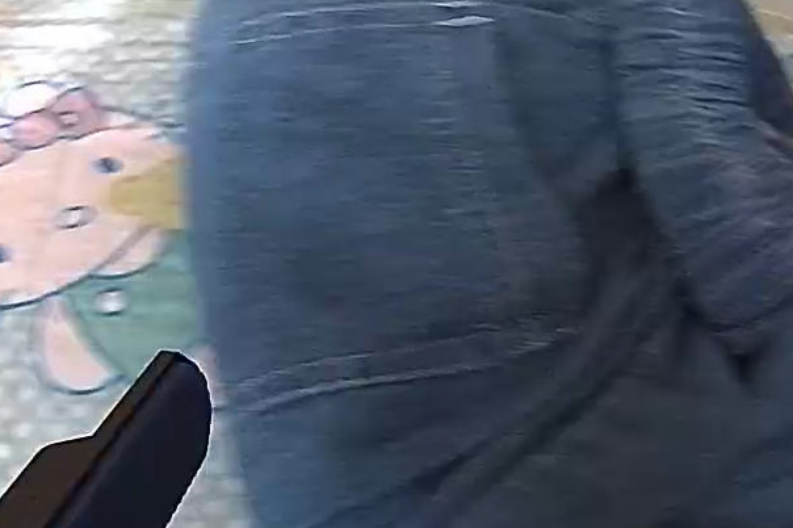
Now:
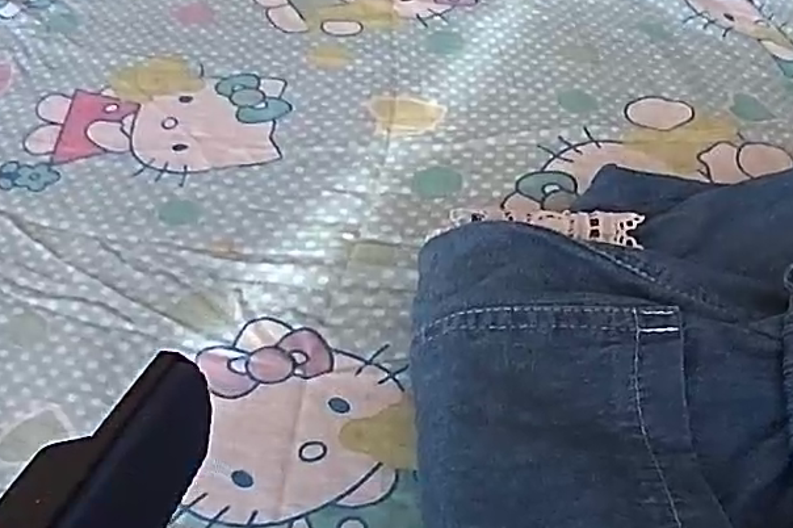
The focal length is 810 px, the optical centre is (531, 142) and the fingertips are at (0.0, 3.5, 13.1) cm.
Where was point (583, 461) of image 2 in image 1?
[377, 170]
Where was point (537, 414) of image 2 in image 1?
[320, 120]
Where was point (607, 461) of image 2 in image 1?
[406, 167]
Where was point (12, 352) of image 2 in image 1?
out of view
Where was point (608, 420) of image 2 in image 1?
[405, 120]
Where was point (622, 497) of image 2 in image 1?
[428, 208]
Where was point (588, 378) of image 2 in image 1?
[380, 76]
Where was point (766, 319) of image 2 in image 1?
[590, 10]
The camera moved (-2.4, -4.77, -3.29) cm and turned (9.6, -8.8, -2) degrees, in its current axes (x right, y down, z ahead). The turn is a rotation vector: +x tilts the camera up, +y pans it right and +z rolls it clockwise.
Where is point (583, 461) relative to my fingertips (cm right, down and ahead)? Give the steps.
Match in image 1: (377, 170)
Lens distortion: too large to triangulate
Depth ≈ 20.4 cm
Right of the camera ≈ 1.4 cm
Down from the camera ≈ 8.5 cm
Offset = (right, down, depth) - fingertips = (1.4, 8.5, 20.4) - (0.0, 3.5, 13.1) = (1.4, 5.0, 7.3) cm
Is that point where the fingertips would close? no
